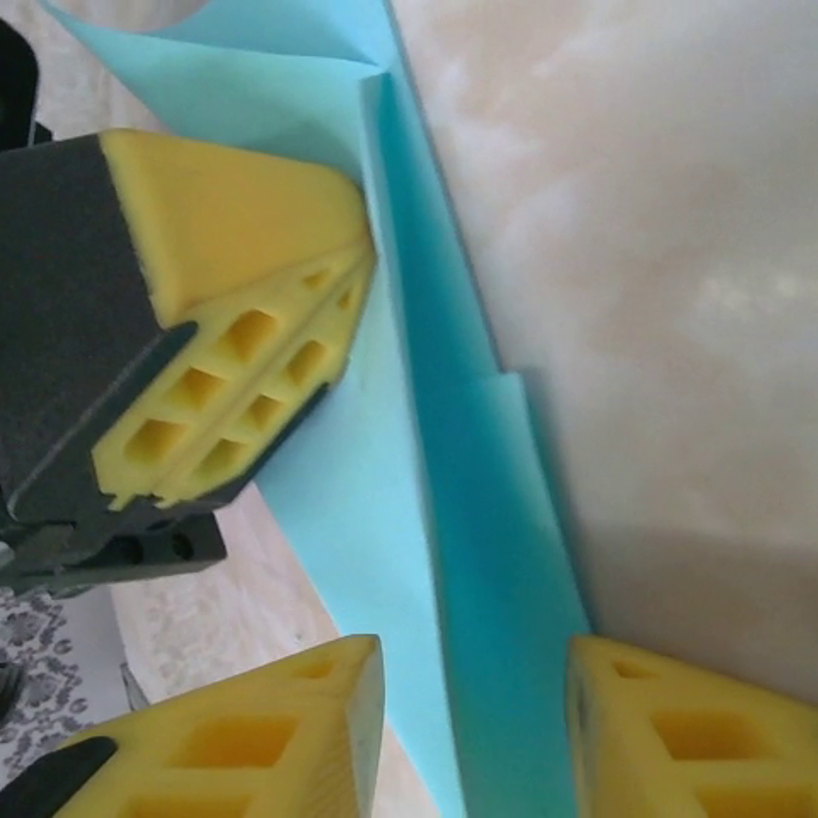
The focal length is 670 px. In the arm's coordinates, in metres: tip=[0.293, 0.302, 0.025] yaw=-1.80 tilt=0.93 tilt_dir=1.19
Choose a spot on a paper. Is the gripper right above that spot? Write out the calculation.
Paper: at (408, 495)
Spot straight below the gripper: (545, 633)
Offset right in the picture ≈ -0.038 m
Offset up in the picture ≈ 0.009 m
Picture right, in the arm's axes = (cos(yaw), sin(yaw)) = (cos(-1.80), sin(-1.80)) = (-0.227, -0.974)
Picture up, in the arm's axes = (-sin(yaw), cos(yaw)) = (0.974, -0.227)
Move = offset right · picture right + offset up · picture up = -0.038 · (-0.227, -0.974) + 0.009 · (0.974, -0.227) = (0.017, 0.035) m
New position = tip + move = (0.293, 0.302) + (0.017, 0.035) = (0.310, 0.337) m
Length of the move = √(0.017² + 0.035²) = 0.039 m
Lined up (within 0.02 m)? 0.039 ≥ 0.02, so no
